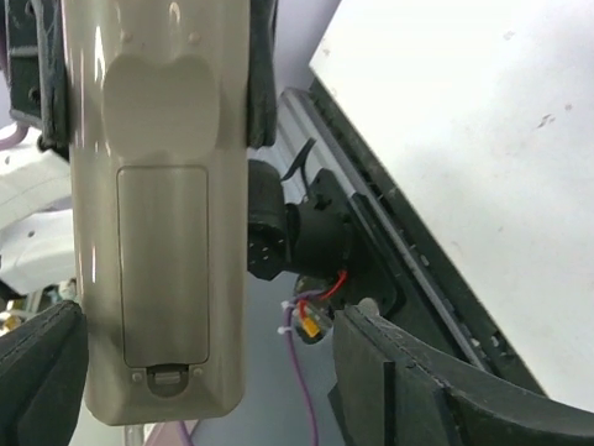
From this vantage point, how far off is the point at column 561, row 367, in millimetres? Approximately 314 mm.
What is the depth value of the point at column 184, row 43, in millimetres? 133 mm or so.
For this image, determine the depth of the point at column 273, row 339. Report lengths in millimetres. 596 mm from the camera.
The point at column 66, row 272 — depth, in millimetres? About 463 mm.
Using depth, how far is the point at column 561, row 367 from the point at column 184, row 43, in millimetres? About 279 mm apart.
